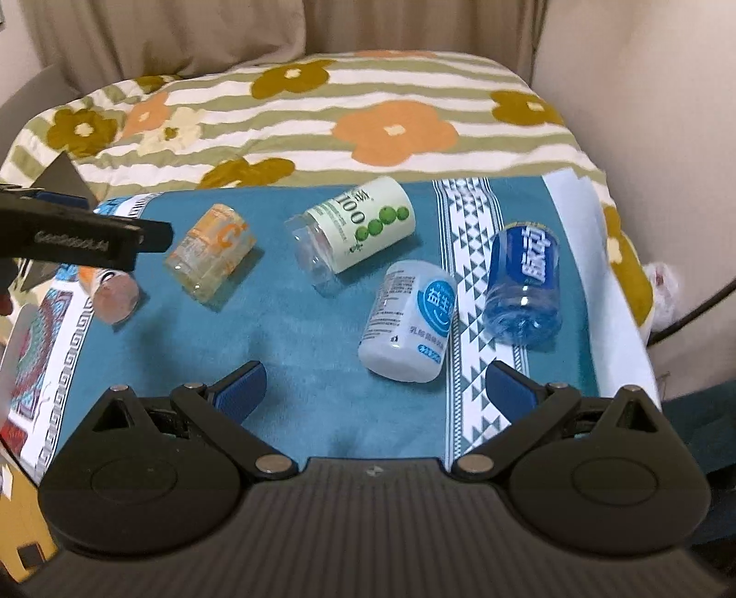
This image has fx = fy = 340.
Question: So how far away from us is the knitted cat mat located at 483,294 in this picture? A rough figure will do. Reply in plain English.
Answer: I don't see a knitted cat mat.

Question: In terms of distance to the camera, which is greater: point 389,204 or point 271,95? Reply in plain English.
Answer: Looking at point 389,204 and point 271,95, the one further back is point 271,95.

Question: Determine the distance from point 426,33 to point 293,81. A rough figure will do. Reply in plain English.
Answer: In the real scene, point 426,33 and point 293,81 are separated by 24 in, point to point.

Question: I need to know: is the blue mat located at 295,322 nearer the camera than point 583,43 is? Yes or no?
Answer: Yes.

Question: Would you say point 193,391 or the green-and-white cup is farther from the camera? Reply in plain English.
Answer: Given point 193,391 and the green-and-white cup, the farther one from the lens is the green-and-white cup.

Question: Where in the image do you see a white cup, and how far from the camera (in inches)?
Answer: 410,322, 9 in

Question: How far off is the blue cup located at 525,285 from whoever took this picture? A rough figure will do. Reply in plain English.
Answer: The depth of the blue cup located at 525,285 is 9 in.

